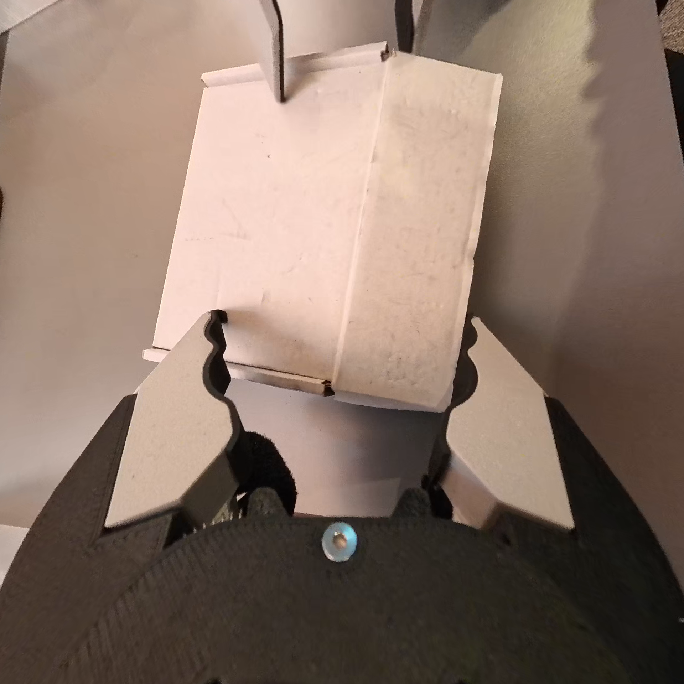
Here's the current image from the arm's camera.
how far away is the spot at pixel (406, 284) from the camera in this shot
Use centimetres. The spot at pixel (406, 284) appears at a camera distance of 12.0 cm.
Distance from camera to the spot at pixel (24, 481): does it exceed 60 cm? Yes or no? no
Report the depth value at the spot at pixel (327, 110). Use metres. The distance between the lens and the spot at pixel (327, 110) is 0.133 m.
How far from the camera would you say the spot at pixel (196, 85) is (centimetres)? Along the camera's viewing axis, the spot at pixel (196, 85) is 23.4 cm out.
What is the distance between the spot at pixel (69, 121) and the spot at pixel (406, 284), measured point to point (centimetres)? The distance of the spot at pixel (69, 121) from the spot at pixel (406, 284) is about 38.7 cm.
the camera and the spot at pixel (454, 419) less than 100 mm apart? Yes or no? yes
